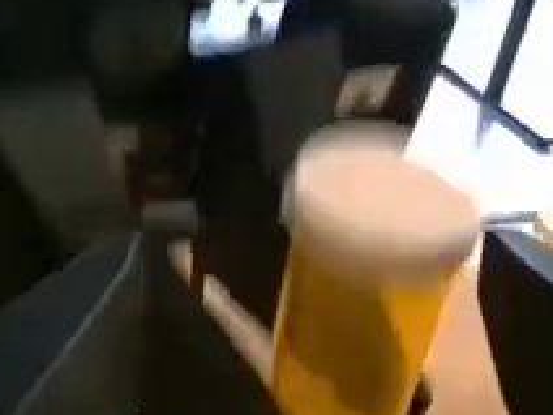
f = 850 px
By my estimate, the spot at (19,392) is 6.6 cm from the camera.
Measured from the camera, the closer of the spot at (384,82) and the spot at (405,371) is the spot at (405,371).
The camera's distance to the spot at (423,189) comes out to 11.9 cm.
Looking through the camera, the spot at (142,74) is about 18.0 cm away.
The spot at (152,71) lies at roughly 18.2 cm from the camera.
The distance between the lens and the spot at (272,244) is 18.0 cm.
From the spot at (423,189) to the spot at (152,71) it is 8.3 cm.
